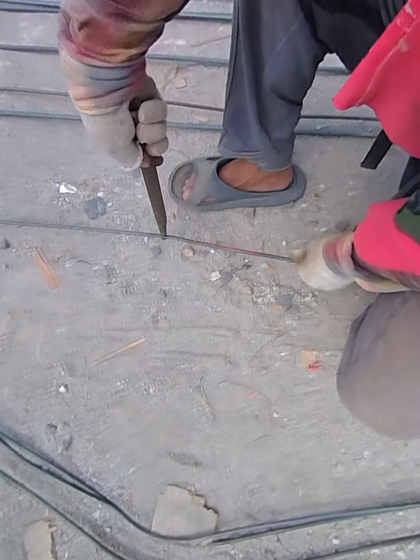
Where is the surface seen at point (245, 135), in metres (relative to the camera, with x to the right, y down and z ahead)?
(0.057, -0.226, 0.534)

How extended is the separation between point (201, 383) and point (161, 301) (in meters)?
0.168

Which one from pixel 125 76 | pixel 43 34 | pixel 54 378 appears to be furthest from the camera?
pixel 43 34

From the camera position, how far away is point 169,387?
597 millimetres

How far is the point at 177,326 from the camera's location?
2.062ft

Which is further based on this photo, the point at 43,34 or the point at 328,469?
the point at 43,34

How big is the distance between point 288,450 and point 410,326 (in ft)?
1.059

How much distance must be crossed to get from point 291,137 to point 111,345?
1.553 feet

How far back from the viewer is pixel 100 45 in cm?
29.7

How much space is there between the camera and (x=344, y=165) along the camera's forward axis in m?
0.657

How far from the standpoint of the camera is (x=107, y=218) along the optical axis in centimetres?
68.9

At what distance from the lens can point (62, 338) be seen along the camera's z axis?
63.3 centimetres

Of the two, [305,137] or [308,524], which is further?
[305,137]

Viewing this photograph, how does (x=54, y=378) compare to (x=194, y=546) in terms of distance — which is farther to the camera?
(x=54, y=378)

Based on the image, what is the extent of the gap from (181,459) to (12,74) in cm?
85.3

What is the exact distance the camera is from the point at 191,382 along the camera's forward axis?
1.967 ft

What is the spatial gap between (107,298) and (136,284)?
5.9cm

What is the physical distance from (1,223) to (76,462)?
472 millimetres

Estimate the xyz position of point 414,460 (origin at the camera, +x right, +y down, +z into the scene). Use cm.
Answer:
(33.3, 29.3, 51.8)

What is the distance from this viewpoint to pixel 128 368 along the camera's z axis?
0.610 meters

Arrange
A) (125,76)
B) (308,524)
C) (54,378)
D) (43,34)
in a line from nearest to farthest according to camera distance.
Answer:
(125,76)
(308,524)
(54,378)
(43,34)

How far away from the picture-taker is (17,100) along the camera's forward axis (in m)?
0.750

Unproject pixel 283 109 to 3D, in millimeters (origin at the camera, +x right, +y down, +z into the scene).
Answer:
(107, -244, 488)
